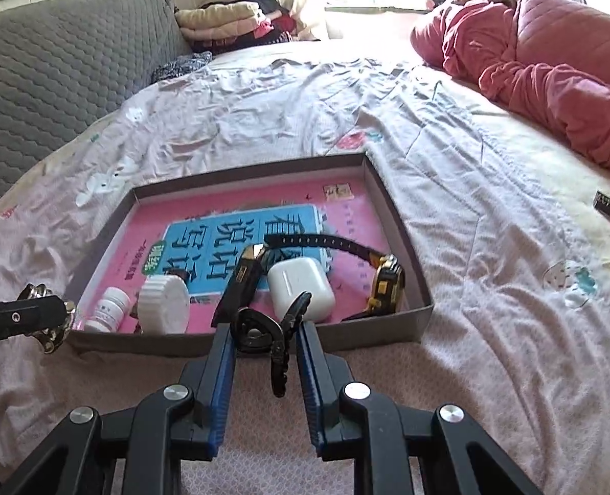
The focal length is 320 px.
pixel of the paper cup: not in frame
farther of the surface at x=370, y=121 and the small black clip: surface at x=370, y=121
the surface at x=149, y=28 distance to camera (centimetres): 115.5
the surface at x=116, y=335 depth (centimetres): 19.2
